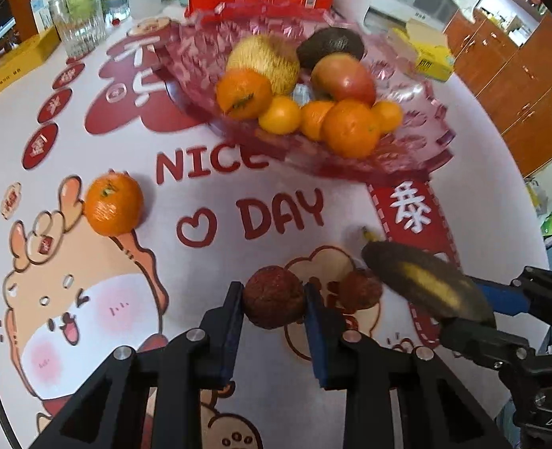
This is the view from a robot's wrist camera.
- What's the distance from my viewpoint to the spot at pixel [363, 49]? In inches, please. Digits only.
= 8
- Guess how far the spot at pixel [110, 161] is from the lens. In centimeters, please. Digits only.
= 17
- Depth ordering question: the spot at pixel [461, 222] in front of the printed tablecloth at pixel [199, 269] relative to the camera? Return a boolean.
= false
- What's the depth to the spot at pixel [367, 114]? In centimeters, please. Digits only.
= 16
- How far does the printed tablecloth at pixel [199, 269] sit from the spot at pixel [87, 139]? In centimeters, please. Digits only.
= 17
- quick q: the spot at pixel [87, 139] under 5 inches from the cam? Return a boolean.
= false
